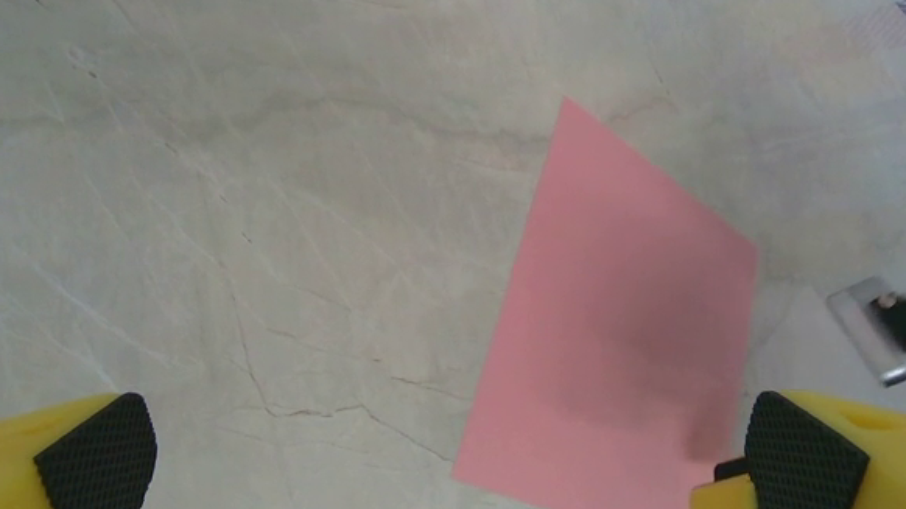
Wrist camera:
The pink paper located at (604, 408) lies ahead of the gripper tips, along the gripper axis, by 0.155 m.
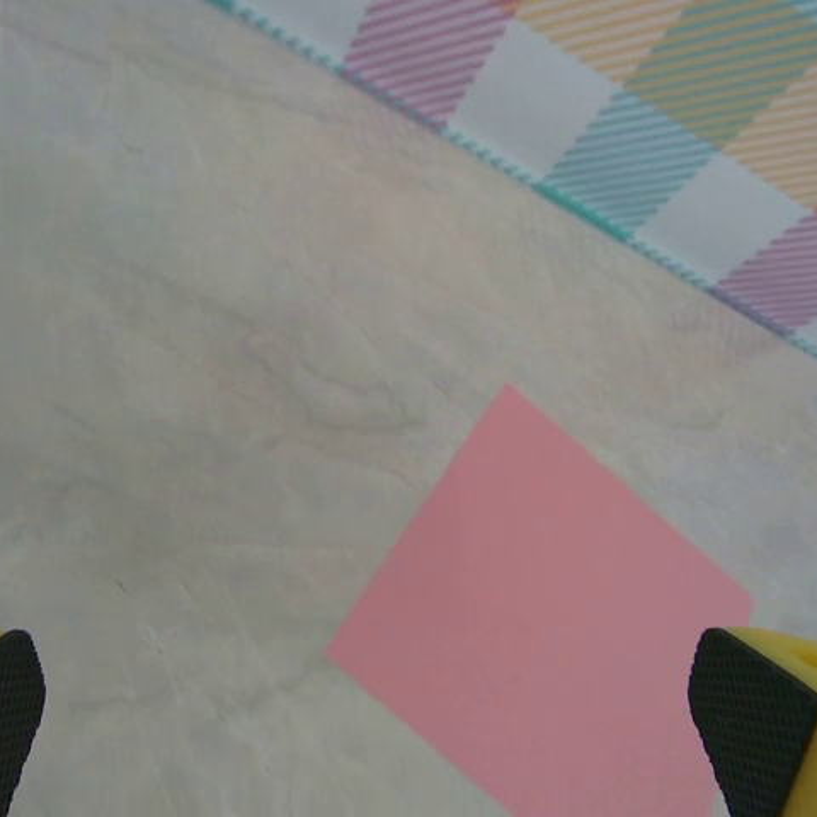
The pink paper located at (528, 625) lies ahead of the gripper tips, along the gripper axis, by 0.167 m.
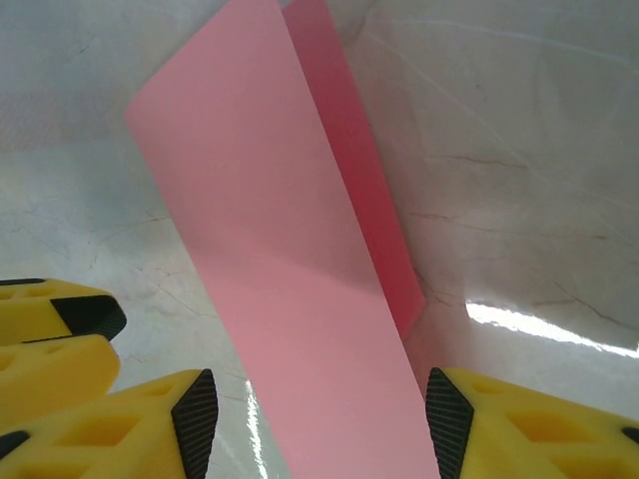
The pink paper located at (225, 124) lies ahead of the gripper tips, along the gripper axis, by 0.051 m.
